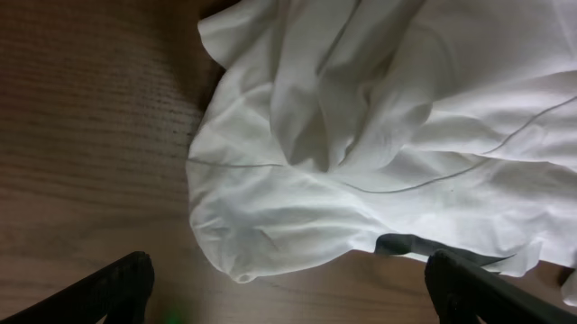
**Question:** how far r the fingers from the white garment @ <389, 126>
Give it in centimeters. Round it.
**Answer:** 5

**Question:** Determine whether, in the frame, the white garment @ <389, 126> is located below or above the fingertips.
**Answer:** above

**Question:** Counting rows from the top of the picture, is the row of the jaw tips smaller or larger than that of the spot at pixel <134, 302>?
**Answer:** smaller

